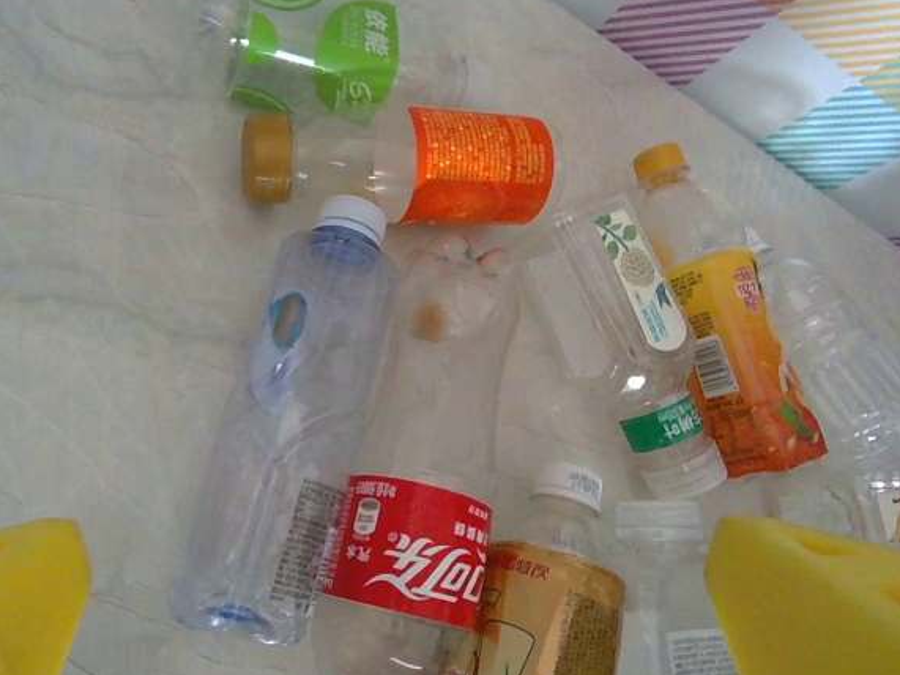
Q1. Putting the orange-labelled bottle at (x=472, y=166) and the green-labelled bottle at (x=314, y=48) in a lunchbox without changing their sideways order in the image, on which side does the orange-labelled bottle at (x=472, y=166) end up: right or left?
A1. Right

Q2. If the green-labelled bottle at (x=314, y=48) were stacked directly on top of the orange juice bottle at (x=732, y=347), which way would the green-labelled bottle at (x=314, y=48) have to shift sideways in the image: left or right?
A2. Right

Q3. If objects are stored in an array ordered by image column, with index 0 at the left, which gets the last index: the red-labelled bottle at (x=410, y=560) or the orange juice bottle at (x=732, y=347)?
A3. The orange juice bottle

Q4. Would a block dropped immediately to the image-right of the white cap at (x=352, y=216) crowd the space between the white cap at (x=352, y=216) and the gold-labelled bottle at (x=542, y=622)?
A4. Yes

